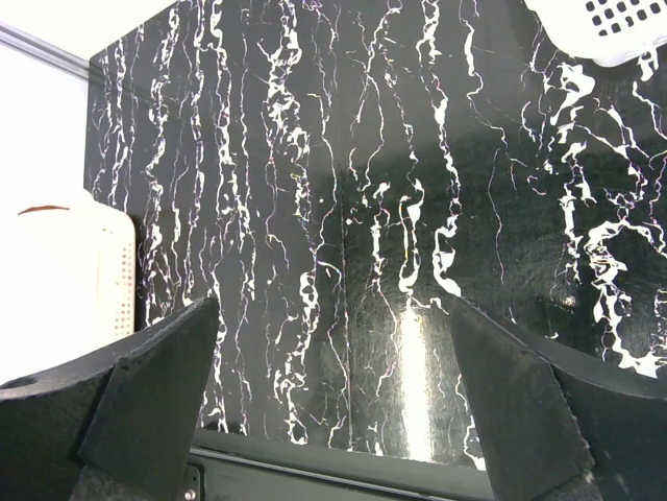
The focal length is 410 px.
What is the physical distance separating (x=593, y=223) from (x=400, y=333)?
207 millimetres

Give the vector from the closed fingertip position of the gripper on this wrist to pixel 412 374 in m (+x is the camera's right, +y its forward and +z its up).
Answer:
(0.079, 0.272, -0.103)

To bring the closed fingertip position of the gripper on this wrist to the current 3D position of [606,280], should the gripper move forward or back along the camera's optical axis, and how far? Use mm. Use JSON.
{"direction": "forward", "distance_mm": 192}

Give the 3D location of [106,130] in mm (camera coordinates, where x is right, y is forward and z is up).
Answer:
(-445, 778, 238)

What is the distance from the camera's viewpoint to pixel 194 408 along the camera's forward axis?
126 mm

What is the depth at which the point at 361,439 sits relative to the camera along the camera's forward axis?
1.454 ft

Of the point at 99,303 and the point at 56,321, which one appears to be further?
the point at 56,321

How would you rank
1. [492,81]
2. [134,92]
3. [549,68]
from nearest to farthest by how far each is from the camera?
[549,68]
[492,81]
[134,92]

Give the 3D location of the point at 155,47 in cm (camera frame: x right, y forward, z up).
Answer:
(-32.4, 72.0, 36.9)

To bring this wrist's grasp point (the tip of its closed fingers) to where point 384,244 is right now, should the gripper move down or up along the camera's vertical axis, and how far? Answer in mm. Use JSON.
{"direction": "up", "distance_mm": 31}

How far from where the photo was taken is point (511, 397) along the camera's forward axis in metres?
0.099

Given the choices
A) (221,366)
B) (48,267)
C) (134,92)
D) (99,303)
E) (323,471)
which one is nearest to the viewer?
(323,471)

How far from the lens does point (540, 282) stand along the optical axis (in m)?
0.367

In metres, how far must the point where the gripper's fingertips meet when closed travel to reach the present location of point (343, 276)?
0.326

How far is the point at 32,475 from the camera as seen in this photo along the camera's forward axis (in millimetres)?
62

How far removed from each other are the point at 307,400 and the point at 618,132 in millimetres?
415

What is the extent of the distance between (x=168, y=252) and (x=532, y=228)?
52.3cm

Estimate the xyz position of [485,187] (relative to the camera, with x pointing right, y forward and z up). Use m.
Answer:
(0.145, 0.401, 0.067)

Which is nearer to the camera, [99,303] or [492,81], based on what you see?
[492,81]

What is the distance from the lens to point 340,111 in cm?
50.0

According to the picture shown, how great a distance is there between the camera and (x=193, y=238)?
0.616m

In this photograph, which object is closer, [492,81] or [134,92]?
[492,81]

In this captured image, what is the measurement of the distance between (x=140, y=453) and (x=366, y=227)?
38.9 cm

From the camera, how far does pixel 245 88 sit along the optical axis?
1.940 ft

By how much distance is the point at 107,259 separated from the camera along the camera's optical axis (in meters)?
0.628

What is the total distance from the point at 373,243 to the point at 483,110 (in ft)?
0.582

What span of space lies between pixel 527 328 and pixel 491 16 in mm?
315
